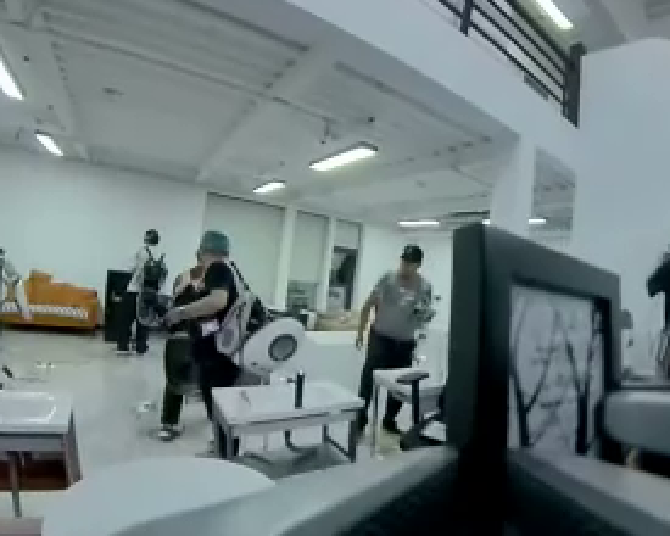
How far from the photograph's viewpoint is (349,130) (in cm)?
391.5

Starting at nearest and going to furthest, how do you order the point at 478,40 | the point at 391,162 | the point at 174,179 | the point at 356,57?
the point at 356,57 < the point at 478,40 < the point at 391,162 < the point at 174,179

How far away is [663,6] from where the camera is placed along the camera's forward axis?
3.526 m

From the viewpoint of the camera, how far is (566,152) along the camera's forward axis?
2.840 meters

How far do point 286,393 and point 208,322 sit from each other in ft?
2.397

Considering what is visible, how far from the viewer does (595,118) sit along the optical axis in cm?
278.2

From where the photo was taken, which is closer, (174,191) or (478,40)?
(478,40)

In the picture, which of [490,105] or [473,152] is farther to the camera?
[473,152]

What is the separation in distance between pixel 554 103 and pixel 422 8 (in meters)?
2.071

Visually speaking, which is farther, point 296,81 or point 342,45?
point 296,81

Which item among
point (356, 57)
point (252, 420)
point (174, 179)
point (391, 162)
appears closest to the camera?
point (252, 420)

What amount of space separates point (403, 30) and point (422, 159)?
8.008 feet

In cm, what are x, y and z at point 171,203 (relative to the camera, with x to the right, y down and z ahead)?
(-285.4, -108.4, 660.6)

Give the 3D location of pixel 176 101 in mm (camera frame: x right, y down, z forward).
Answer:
(-1702, -1662, 3768)

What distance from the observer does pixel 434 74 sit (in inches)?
81.58

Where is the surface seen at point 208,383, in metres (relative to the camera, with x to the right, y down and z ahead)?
(-0.855, 0.742, 2.484)

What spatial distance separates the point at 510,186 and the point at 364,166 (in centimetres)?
280.3

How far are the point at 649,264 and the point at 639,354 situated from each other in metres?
0.754

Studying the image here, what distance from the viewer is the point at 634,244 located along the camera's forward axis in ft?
7.578

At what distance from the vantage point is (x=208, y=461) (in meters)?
0.965

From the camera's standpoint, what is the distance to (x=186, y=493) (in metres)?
0.820

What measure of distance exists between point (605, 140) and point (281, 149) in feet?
12.760

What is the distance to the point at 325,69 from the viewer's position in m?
2.411
